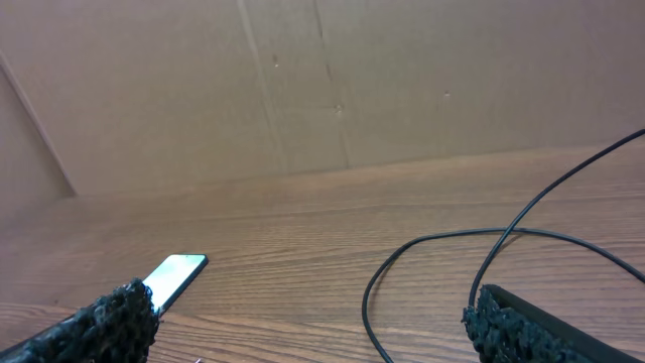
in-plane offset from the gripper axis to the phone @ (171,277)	20.3 centimetres left, 23.4 centimetres down
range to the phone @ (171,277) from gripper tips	41.5 centimetres
